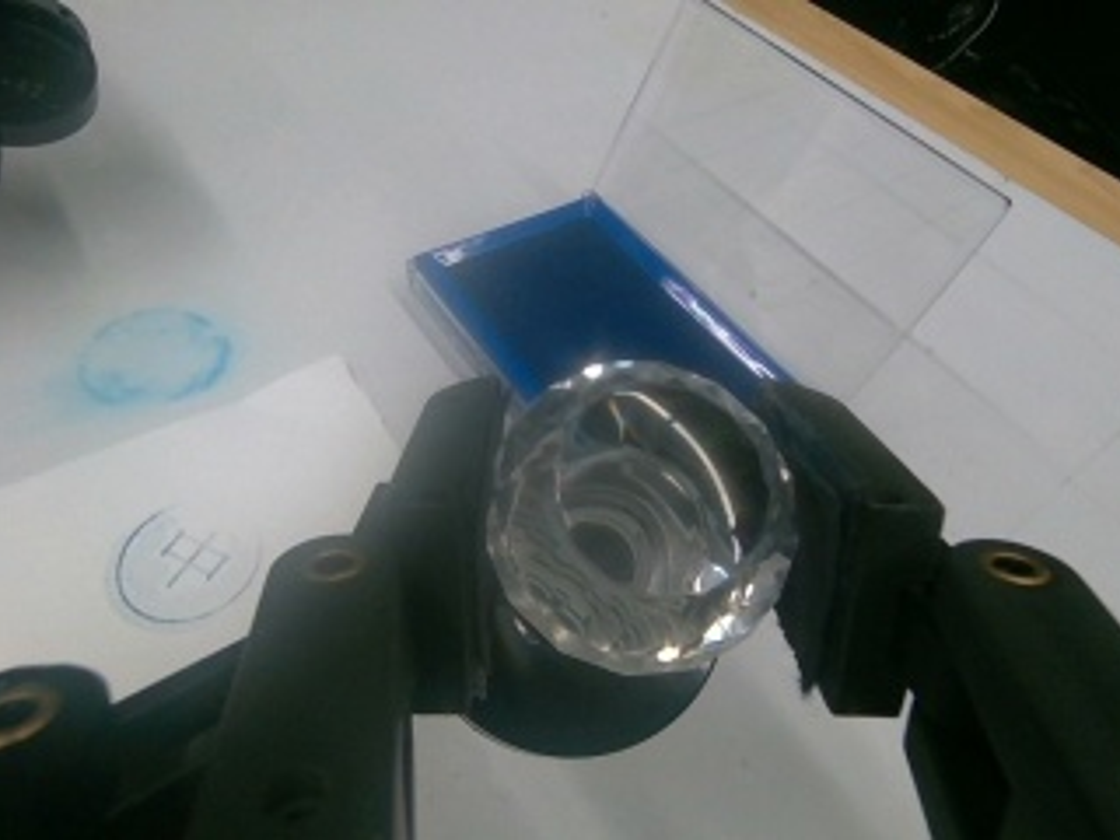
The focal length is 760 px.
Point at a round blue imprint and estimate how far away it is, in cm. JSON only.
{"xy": [155, 358], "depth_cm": 26.1}
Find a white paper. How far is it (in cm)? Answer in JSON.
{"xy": [89, 568], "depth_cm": 21.3}
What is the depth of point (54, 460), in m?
0.23
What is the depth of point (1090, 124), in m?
1.62
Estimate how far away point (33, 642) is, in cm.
19.9
